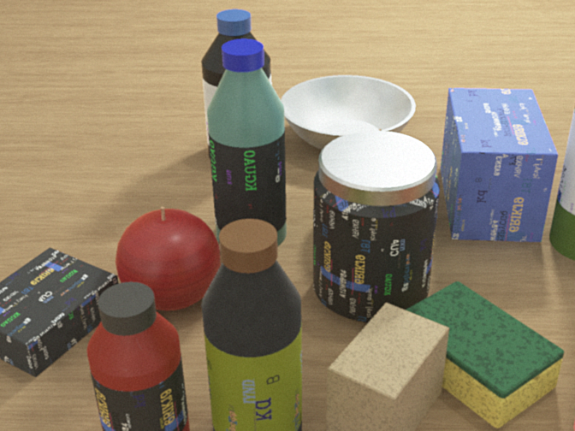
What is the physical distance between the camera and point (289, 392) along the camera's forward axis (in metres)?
0.47

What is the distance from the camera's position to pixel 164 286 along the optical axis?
56.7 centimetres

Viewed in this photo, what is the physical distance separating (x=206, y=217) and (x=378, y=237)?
20.9 cm

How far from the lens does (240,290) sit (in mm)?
427

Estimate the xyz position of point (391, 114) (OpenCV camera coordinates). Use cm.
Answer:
(10.3, -10.1, 82.2)

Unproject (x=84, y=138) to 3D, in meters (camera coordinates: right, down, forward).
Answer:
(-0.203, -0.077, 0.827)

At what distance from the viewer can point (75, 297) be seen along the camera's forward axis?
57.4cm

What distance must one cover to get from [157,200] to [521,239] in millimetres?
312

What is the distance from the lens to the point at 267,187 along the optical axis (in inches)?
24.87

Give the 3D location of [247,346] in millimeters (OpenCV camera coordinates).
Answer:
(-21, 69, 434)

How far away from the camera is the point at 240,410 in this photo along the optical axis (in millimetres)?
462

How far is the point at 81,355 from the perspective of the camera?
1.865ft

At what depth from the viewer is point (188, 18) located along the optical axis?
109.8 cm

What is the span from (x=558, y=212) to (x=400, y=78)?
1.096 ft

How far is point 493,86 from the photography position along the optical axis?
912 millimetres
